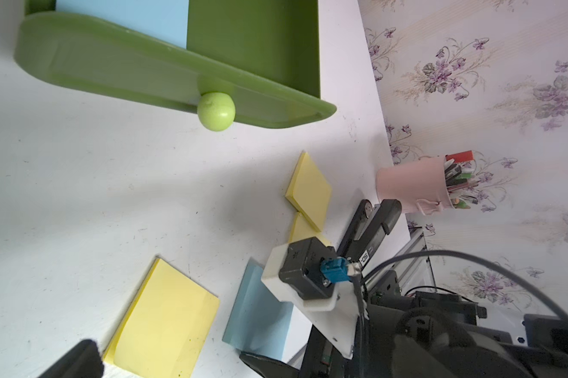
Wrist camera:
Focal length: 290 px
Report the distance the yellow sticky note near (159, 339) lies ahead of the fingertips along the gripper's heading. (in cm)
9.5 cm

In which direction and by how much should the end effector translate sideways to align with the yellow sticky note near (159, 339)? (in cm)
left: 7.6 cm

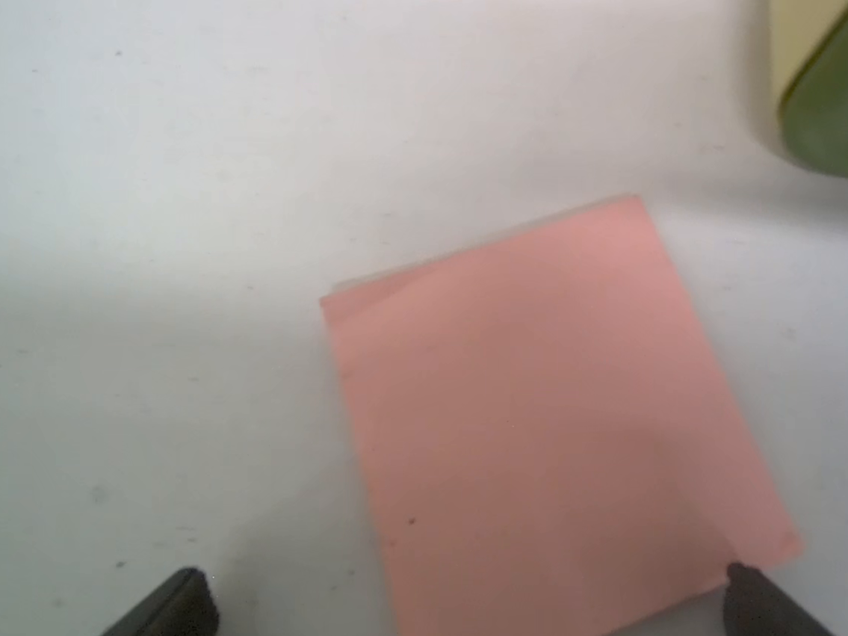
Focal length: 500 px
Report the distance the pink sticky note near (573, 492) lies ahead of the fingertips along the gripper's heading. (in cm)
1.2 cm

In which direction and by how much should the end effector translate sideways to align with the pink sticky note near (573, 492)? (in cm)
right: 1.9 cm

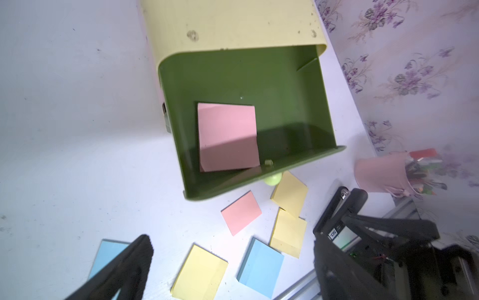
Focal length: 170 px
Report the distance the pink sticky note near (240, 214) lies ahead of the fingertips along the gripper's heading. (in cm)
19.2 cm

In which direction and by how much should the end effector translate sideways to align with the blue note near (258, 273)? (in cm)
right: 4.3 cm

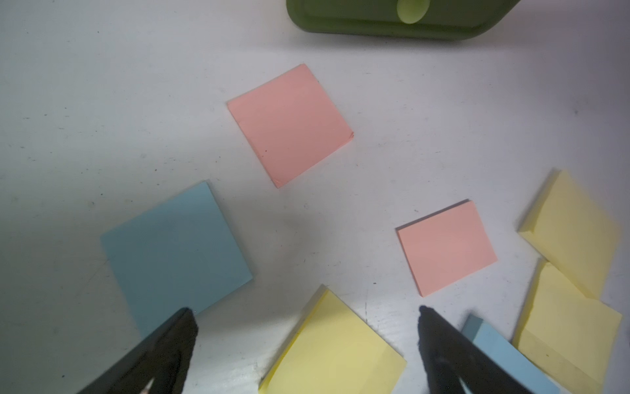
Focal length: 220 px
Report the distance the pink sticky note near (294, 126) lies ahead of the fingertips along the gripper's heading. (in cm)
12.8 cm

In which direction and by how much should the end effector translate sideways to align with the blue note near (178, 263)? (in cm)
left: 9.4 cm

